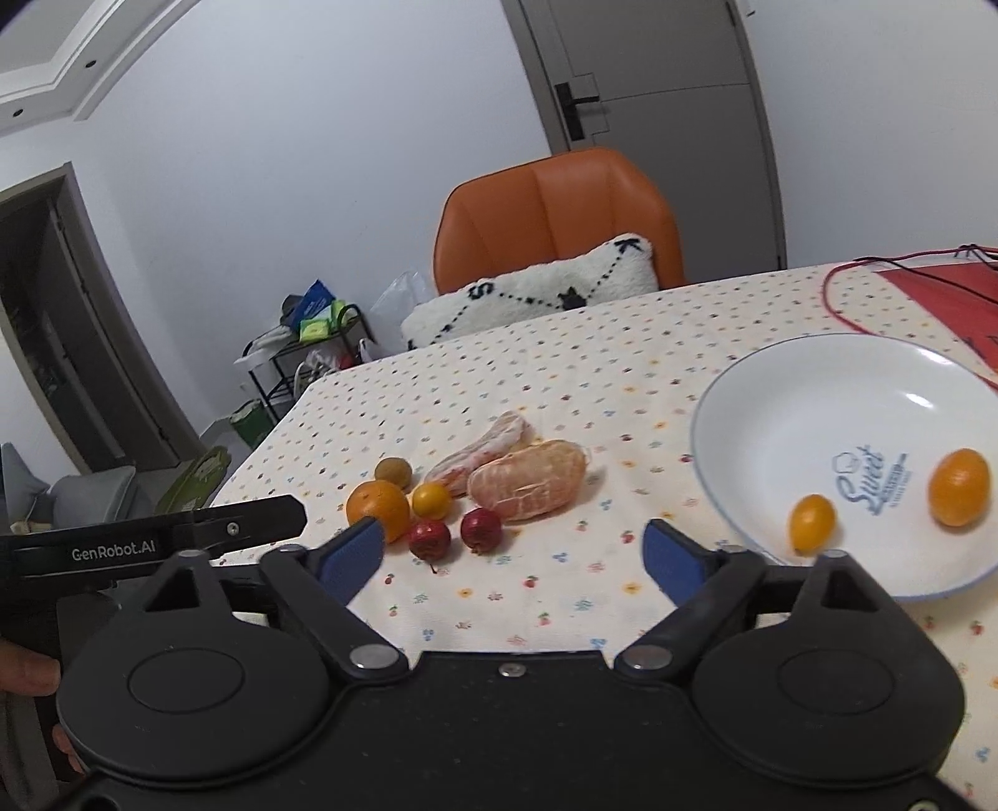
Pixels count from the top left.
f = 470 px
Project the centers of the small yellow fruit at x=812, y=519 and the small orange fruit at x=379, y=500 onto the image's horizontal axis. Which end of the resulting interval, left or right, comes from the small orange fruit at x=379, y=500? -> left
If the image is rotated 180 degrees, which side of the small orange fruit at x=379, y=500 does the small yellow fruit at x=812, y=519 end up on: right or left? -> left
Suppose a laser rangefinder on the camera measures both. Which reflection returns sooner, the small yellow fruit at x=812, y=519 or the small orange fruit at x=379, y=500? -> the small yellow fruit
